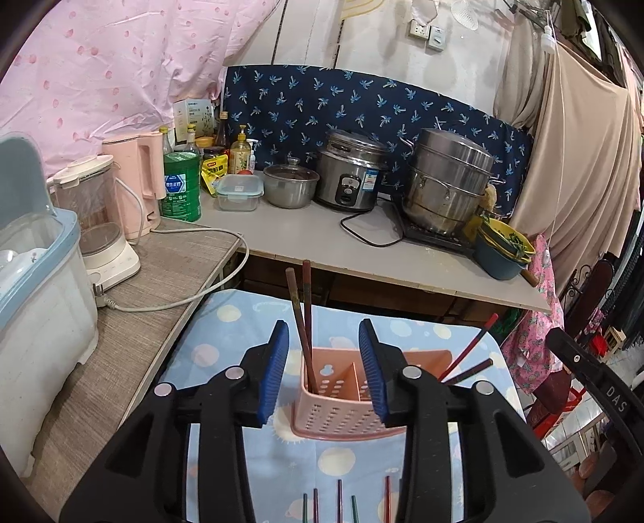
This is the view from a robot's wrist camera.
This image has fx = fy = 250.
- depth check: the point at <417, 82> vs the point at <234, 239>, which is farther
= point at <417, 82>
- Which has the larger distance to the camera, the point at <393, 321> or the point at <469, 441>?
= point at <393, 321>
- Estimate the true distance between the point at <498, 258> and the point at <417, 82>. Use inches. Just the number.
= 33.0
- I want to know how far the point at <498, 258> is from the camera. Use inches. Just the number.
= 25.6
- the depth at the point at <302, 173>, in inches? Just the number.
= 30.3
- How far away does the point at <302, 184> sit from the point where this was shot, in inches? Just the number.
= 29.9
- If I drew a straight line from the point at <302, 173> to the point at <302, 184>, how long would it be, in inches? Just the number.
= 1.7
